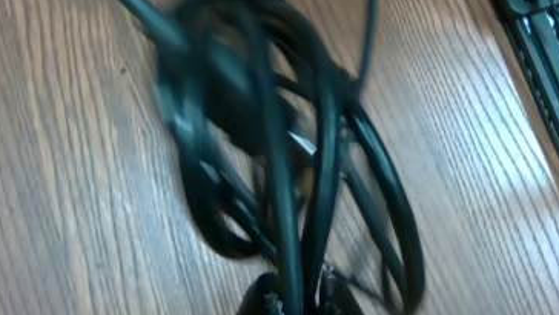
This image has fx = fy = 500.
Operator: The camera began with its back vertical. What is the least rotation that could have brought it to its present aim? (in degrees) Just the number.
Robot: 82
